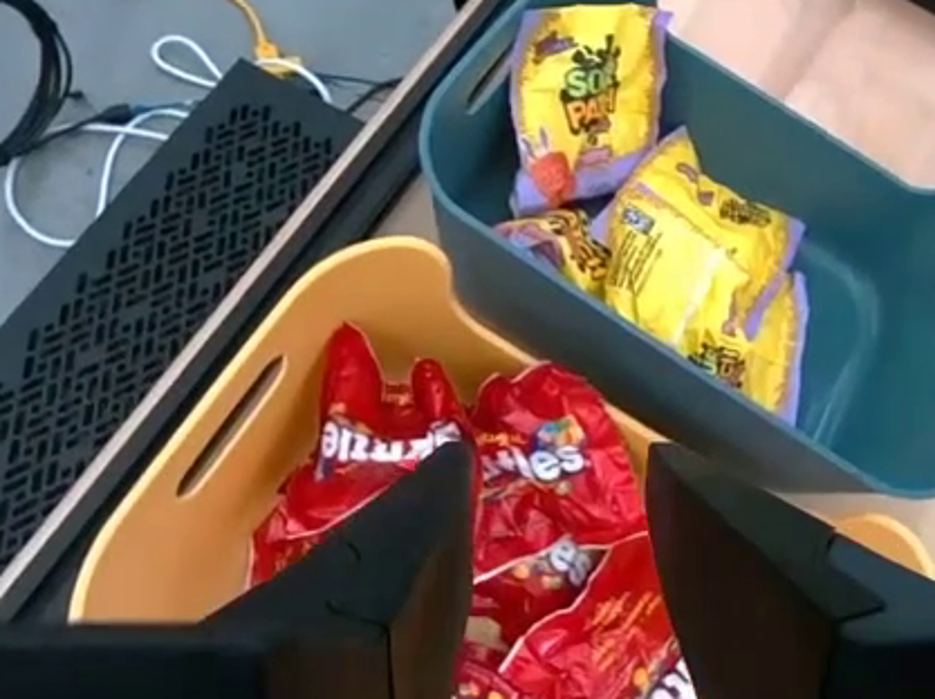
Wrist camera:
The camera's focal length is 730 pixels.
**If the photo were rotated 90 degrees clockwise, would the red candy packet at column 386, row 420 appear below or above the yellow packet at column 586, row 79?**
above

**To grab the yellow packet at column 586, row 79 from the side while staying clear of the red candy packet at column 386, row 420, approach from its right or left side, camera's view?**
right

**Which of the yellow packet at column 586, row 79 or the red candy packet at column 386, row 420 sits with a smaller gap to the image's lower border?**
the red candy packet

